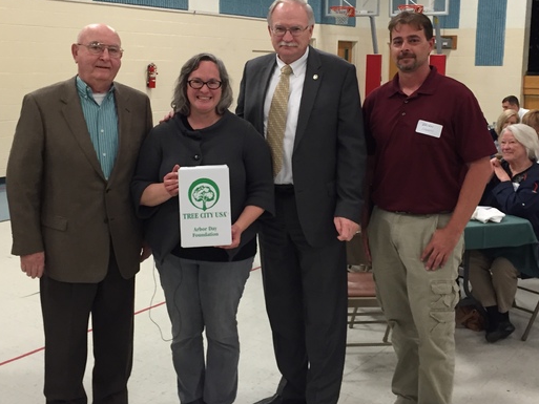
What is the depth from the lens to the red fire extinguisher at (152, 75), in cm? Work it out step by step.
Edge pixels: (152, 62), (151, 89)
Actual size across the view: about 39.5 cm
Size in the image = sqrt((152 - 151)^2 + (89 - 62)^2) = 27 px
Focal length: about 620 px
Distance = focal length * actual size / size in the image = 620 * 39.5 / 27 = 907.0 cm
